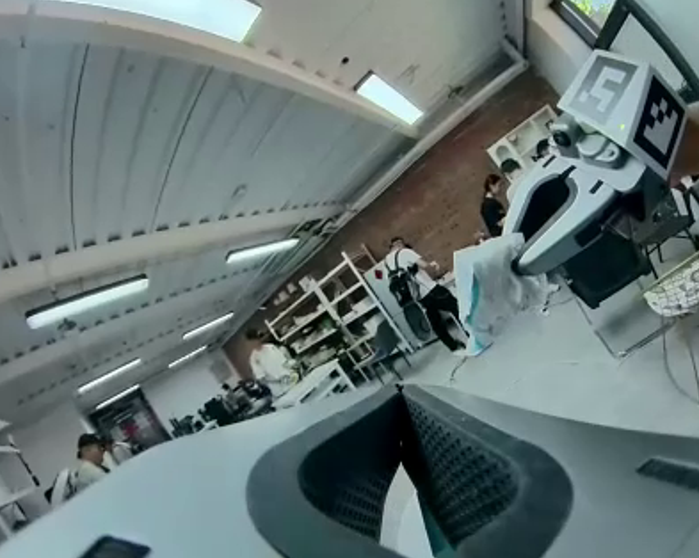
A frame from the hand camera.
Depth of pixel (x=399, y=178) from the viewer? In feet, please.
Around 13.8ft
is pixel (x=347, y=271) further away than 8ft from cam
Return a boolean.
True
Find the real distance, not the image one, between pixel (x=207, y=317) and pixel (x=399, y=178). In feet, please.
Around 16.0ft
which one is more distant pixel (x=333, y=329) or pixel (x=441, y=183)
Pixel (x=333, y=329)
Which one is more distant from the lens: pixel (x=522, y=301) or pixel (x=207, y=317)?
Pixel (x=207, y=317)
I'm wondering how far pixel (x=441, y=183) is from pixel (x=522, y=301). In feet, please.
Around 13.8ft
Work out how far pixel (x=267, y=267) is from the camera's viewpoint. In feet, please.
Around 17.3ft
